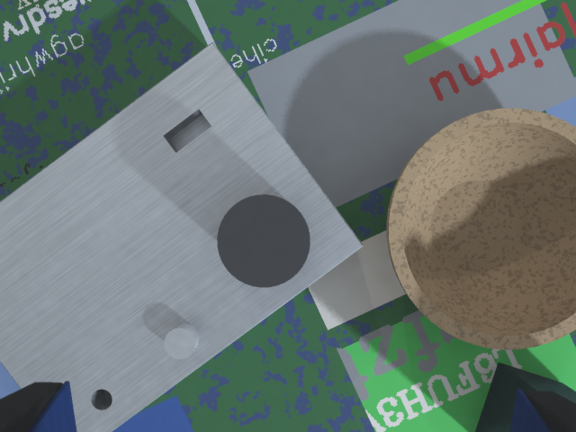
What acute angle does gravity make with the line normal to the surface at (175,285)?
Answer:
0°
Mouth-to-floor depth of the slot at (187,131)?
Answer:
0.9 cm
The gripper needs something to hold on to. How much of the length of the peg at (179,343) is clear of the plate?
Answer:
0.7 cm
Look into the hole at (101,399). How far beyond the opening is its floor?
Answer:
1.1 cm
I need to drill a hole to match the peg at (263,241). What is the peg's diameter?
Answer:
2.8 cm
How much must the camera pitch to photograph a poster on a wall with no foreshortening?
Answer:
89°
